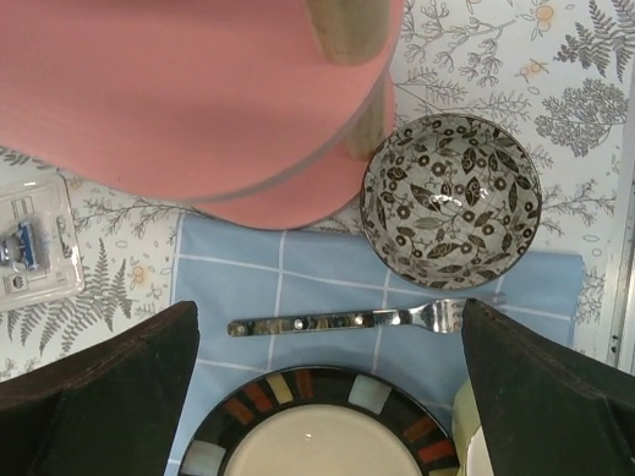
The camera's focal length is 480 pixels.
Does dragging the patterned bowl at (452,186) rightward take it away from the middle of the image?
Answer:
Yes
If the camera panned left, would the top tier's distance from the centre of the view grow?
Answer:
No
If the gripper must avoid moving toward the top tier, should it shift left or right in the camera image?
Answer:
Right
